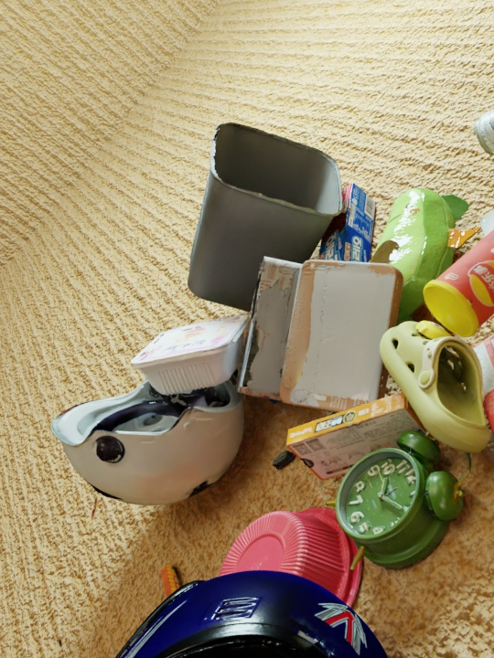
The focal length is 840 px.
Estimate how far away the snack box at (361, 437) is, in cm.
92.5
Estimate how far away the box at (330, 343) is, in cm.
103.2
